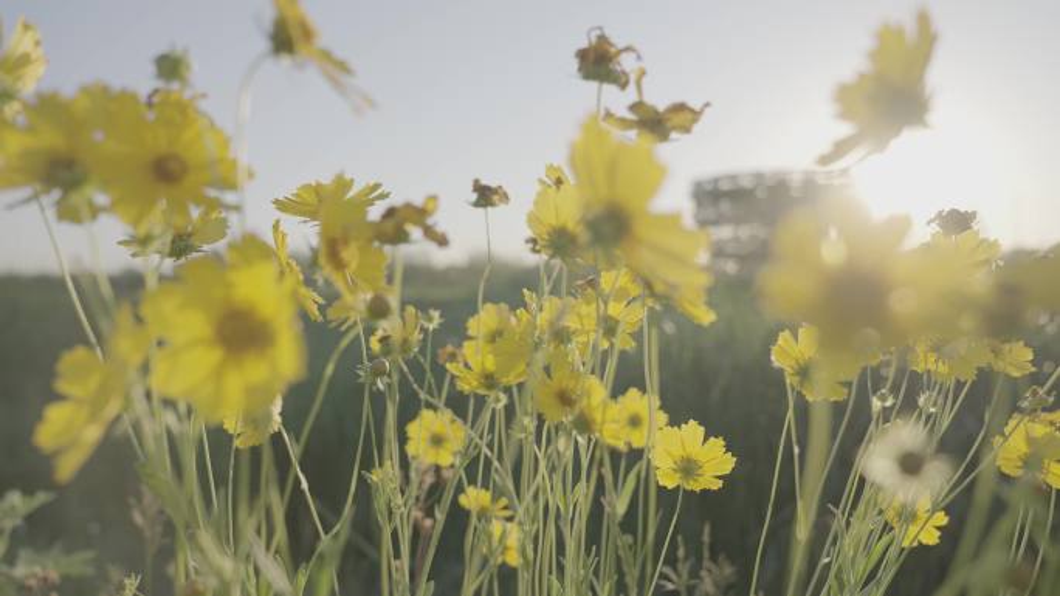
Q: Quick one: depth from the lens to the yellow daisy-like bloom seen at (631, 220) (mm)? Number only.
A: 298
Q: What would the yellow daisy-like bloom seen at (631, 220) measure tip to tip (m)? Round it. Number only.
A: 0.05
